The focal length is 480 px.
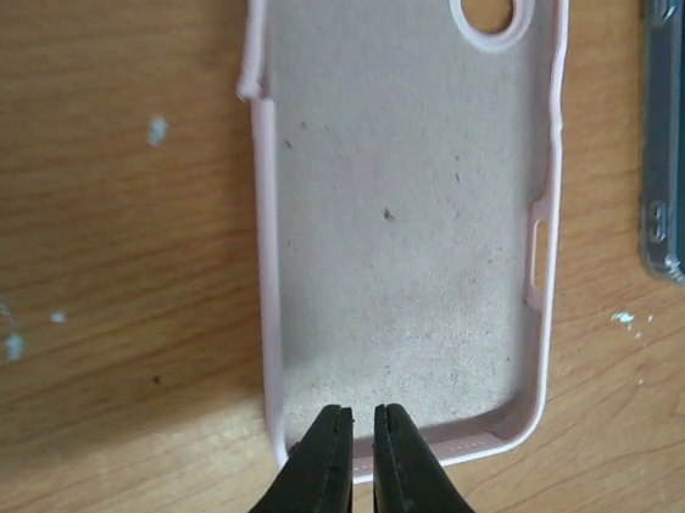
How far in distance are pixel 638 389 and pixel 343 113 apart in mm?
135

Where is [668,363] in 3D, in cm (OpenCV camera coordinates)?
(11.3, 3.7, 16.1)

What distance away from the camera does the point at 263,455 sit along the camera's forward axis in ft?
0.395

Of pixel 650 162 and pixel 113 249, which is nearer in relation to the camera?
pixel 113 249

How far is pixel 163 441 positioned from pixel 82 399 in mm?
21

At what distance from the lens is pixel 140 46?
3.91 inches

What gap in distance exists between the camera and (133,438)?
0.110m

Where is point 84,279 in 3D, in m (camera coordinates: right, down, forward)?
(-0.055, 0.005, 0.103)

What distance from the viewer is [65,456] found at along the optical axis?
10.6 centimetres

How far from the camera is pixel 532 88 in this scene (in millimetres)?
128

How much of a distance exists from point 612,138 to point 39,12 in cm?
14.7

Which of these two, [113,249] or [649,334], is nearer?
[113,249]

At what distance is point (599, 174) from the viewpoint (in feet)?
0.459

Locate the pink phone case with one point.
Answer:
(397, 210)

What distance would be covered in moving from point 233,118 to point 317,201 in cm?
2.6

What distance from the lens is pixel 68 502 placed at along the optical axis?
108 mm

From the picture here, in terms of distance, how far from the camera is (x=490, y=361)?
0.133m

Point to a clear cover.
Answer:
(661, 112)

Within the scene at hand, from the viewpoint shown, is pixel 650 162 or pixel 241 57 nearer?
pixel 241 57
